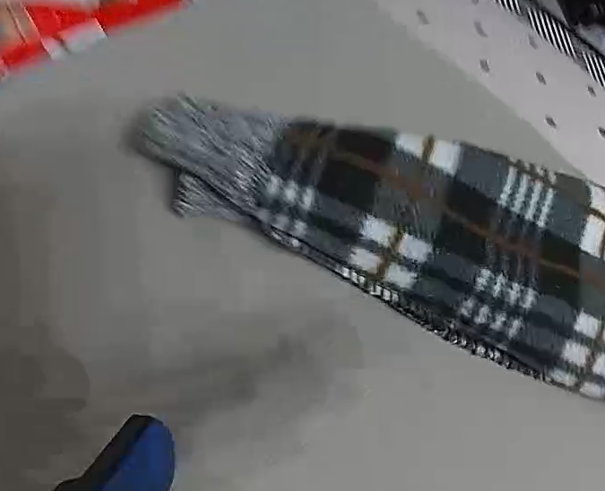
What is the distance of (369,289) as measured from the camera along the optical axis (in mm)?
204

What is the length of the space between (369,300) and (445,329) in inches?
1.22

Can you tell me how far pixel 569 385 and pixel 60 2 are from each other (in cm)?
42.3

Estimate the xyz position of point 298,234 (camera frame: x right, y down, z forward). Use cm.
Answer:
(-0.1, -0.4, 20.5)

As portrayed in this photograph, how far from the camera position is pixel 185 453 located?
0.546 feet

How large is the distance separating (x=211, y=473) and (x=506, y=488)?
103 mm

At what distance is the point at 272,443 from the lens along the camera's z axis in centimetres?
17.2

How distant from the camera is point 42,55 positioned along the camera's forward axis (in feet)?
1.152

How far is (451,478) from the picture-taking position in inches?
6.80

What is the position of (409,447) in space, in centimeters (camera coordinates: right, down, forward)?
(3.5, 6.9, 17.7)

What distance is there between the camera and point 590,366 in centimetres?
19.1

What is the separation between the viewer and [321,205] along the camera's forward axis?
202mm

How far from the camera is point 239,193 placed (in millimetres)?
205

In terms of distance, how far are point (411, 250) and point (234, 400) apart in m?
0.083

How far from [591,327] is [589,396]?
3.0 cm

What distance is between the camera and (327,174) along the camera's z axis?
20.5 centimetres

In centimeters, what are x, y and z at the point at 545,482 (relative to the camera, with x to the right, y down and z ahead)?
(8.7, 8.8, 17.5)
